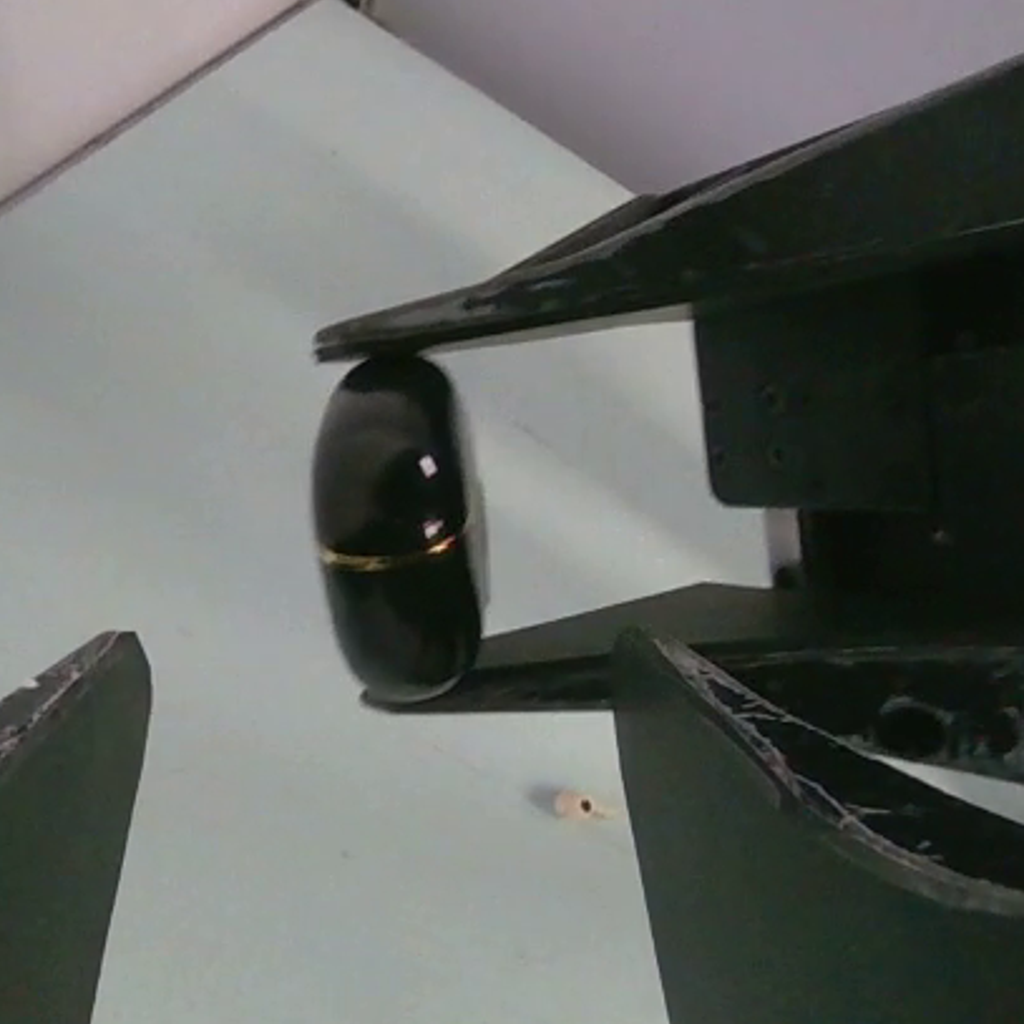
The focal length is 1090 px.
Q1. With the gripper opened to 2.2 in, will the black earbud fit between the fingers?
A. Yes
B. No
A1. A

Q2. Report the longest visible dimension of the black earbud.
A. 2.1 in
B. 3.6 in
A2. A

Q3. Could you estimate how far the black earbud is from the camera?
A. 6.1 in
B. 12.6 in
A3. A

